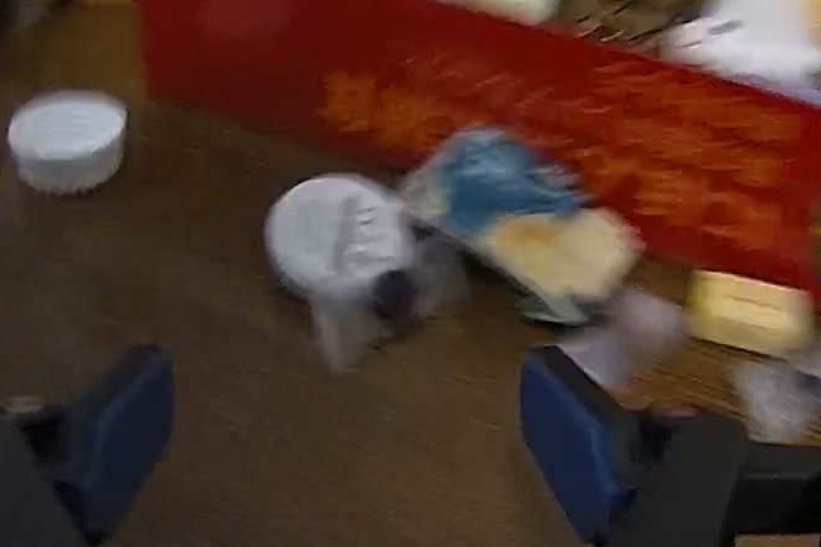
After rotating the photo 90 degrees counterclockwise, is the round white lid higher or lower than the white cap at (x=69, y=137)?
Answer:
Higher.
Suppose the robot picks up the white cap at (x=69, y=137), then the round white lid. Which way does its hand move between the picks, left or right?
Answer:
Right.
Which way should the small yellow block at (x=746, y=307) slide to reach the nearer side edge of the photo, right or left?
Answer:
Right.
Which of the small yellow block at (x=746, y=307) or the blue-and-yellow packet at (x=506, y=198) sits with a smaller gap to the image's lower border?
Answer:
The small yellow block.
